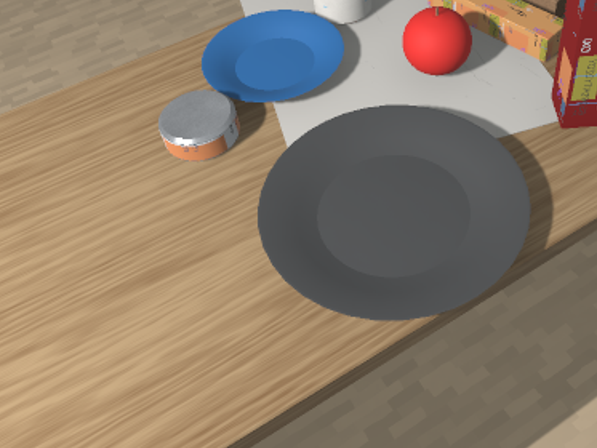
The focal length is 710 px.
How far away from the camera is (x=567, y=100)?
27.85 inches

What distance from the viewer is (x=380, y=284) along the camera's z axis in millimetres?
655

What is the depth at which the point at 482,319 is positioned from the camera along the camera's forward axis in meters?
1.466

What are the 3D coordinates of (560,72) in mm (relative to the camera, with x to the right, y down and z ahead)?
(278, -160, 718)

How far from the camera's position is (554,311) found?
1.451 meters

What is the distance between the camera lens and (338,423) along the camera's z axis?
1389 millimetres

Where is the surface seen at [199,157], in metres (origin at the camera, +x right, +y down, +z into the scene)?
(-0.107, -0.073, 0.782)

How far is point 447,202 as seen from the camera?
2.302 feet

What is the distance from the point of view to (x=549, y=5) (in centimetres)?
83.2

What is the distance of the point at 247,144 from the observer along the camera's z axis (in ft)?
2.614

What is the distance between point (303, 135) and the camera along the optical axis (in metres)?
0.758
